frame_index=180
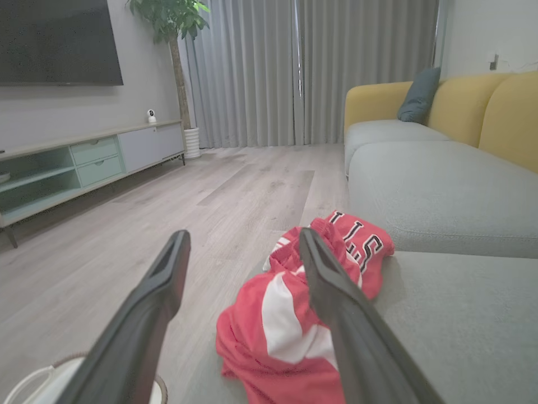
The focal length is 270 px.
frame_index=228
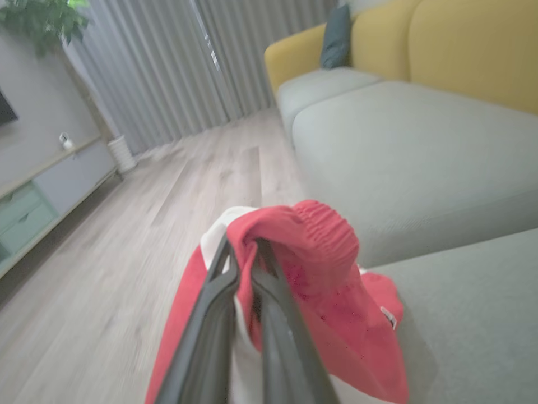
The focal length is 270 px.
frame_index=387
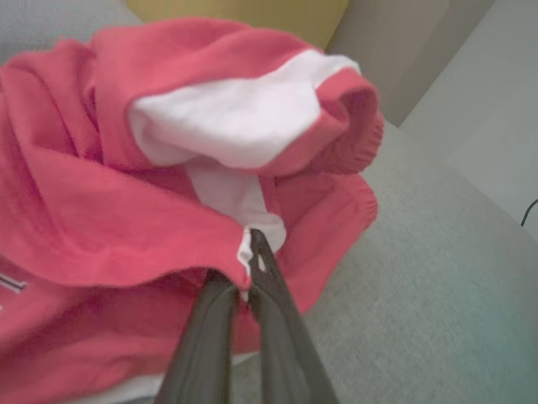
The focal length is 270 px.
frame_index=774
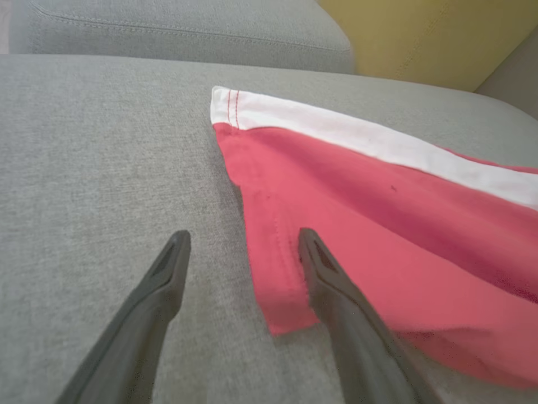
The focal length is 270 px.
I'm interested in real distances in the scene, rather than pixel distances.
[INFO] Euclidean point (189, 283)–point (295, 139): 0.1 meters
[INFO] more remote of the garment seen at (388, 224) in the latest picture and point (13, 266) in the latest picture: the garment seen at (388, 224) in the latest picture
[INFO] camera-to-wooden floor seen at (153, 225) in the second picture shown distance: 1.7 meters
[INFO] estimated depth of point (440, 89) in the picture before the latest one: 0.8 meters
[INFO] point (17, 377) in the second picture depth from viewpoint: 0.9 meters
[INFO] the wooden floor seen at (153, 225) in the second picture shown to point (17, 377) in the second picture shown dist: 1.0 meters
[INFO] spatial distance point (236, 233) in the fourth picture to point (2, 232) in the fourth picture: 0.1 meters
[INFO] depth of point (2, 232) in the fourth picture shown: 0.1 meters
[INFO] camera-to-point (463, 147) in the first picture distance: 1.3 meters
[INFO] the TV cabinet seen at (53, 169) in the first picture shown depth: 1.7 meters
